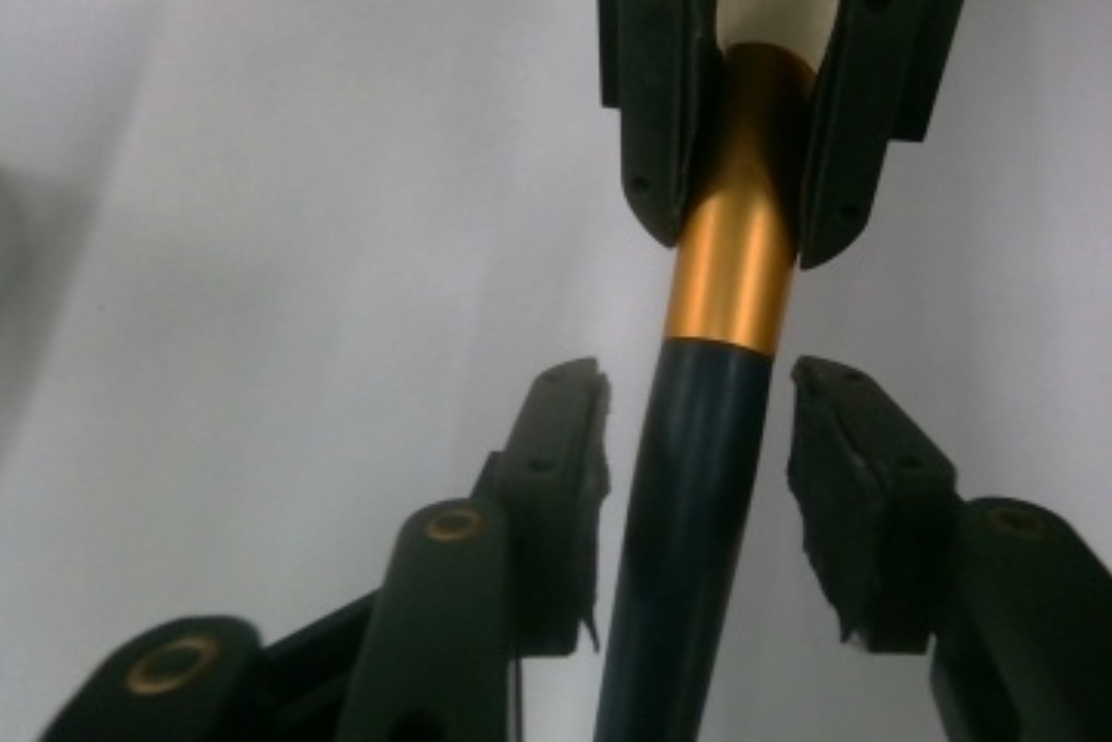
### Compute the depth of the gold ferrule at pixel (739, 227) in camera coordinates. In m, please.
0.094

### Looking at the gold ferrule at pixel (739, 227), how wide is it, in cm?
1.4

